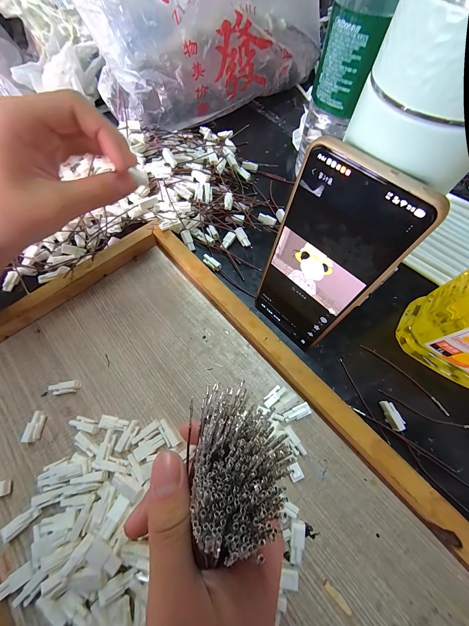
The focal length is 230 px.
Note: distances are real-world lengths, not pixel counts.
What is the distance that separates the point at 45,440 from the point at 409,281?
1.385 ft

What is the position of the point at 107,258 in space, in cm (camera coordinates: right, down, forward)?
(-14.9, -6.4, 27.1)

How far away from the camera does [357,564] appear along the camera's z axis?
173 millimetres

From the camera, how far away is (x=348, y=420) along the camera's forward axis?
0.646 ft

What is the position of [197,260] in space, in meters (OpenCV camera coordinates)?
(-0.043, -0.061, 0.267)

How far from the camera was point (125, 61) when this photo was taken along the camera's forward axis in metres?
0.323

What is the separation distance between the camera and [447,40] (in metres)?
0.082

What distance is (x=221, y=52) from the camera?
349 mm

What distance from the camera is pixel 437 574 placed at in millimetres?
172

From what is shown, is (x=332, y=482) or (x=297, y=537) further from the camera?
(x=332, y=482)

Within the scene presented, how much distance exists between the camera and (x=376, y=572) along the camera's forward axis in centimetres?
17.1

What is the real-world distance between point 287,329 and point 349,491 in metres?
0.146

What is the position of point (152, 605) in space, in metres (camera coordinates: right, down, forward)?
(-0.035, 0.124, 0.098)

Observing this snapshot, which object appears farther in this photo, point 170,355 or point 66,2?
point 66,2

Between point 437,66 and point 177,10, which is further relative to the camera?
point 177,10

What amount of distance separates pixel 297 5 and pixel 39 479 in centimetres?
77.3

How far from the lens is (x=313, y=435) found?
20.9 cm

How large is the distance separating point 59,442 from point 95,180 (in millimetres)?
225

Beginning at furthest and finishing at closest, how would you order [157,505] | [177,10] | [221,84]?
1. [221,84]
2. [177,10]
3. [157,505]

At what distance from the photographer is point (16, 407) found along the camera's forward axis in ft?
0.727

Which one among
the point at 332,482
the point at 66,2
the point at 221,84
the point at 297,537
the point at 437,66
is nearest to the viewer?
the point at 437,66

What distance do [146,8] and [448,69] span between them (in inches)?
16.39
